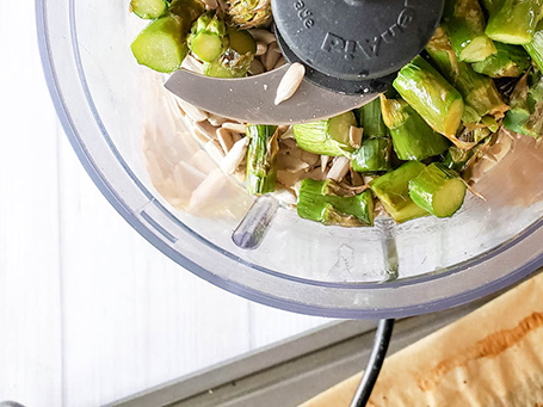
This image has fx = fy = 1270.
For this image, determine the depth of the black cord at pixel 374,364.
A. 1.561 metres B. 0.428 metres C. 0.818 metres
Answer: B
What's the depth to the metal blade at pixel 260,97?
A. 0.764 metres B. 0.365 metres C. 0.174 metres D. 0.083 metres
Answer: B
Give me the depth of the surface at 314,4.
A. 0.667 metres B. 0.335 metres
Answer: B
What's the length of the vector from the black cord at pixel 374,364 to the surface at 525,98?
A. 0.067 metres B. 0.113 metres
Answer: B
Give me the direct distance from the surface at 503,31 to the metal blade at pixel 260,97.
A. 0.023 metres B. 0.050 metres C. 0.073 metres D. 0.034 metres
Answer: C
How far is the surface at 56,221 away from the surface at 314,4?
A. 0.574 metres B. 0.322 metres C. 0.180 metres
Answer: C
